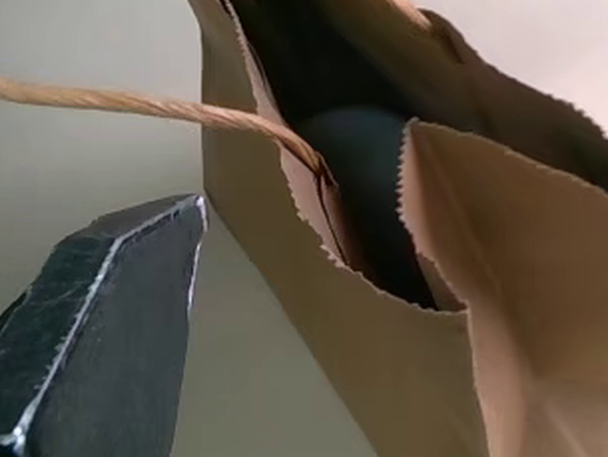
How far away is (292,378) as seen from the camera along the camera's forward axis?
0.911 ft

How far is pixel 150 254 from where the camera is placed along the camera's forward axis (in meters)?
0.087

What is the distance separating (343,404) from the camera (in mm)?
267

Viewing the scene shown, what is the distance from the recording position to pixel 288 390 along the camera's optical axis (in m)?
0.276

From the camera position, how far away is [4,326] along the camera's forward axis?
0.072 meters

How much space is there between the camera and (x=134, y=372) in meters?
0.080

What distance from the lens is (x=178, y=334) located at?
94mm

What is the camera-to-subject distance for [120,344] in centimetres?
7.7

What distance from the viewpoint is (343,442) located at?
0.260 meters

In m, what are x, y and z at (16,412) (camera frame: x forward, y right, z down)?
(0.063, -0.021, 0.013)
